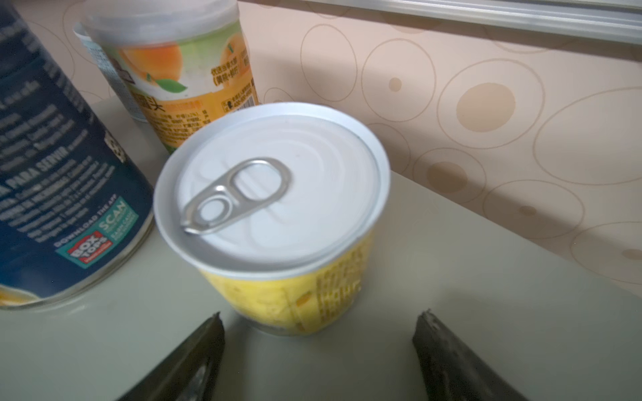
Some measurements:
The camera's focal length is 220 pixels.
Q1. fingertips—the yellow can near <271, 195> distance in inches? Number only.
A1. 2.2

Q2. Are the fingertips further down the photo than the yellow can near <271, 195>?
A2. yes

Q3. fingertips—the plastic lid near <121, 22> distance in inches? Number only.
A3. 6.0

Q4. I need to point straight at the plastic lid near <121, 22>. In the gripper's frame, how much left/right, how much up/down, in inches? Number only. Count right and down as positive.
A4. [-3.4, -4.3]

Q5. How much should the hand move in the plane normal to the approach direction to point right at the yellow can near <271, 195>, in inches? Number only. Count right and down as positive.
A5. [-0.6, -2.2]

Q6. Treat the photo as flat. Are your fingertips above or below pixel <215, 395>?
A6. above

